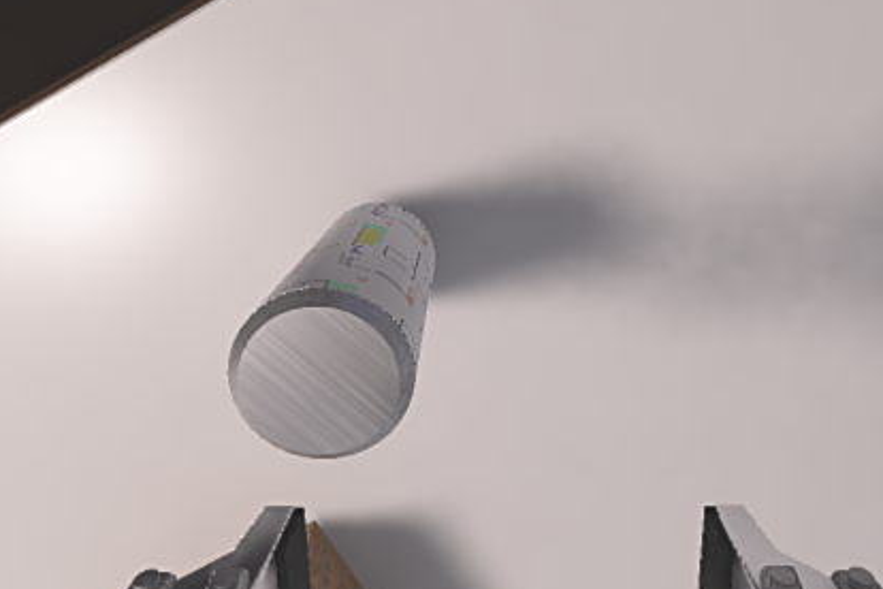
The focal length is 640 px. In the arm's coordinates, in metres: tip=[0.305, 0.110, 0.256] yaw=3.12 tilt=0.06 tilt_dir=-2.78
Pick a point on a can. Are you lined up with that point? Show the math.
Can: at (338, 338)
Going straight down, the gripper lands at: (483, 297)
Offset right in the picture ~ -0.044 m
Offset up in the picture ~ 0.036 m (measured parallel to the ground, though from here the point appears below the landing spot)
Picture right, in the arm's axes = (cos(yaw), sin(yaw)) = (cos(3.12), sin(3.12)) = (-1.000, 0.022)
Picture up, in the arm's axes = (-sin(yaw), cos(yaw)) = (-0.022, -1.000)
Move = offset right * picture right + offset up * picture up = -0.044 * (-1.000, 0.022) + 0.036 * (-0.022, -1.000) = (0.043, -0.037) m
Target = tip + move = (0.305, 0.110) + (0.043, -0.037) = (0.348, 0.073) m
Length of the move = sqrt(0.043**2 + (-0.037)**2) = 0.057 m
Lined up (within 0.02 m)? 0.057 >= 0.02, so no
